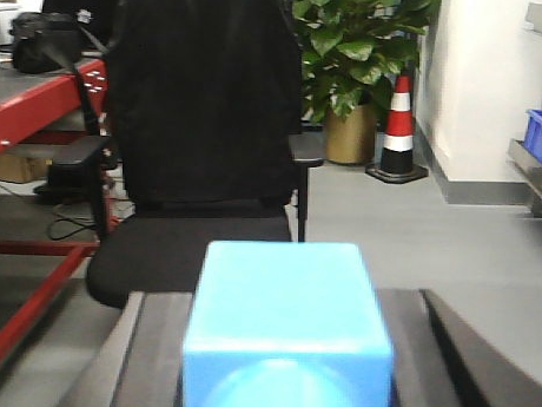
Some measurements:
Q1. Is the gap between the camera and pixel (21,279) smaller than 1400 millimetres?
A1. no

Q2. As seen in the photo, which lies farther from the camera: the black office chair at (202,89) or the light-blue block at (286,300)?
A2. The black office chair.

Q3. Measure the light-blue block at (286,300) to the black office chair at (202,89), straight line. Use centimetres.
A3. Close to 157.6 centimetres.

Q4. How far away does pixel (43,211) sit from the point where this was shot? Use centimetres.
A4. That's 261.3 centimetres.

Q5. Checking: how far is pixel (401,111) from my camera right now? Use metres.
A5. 2.751 metres.

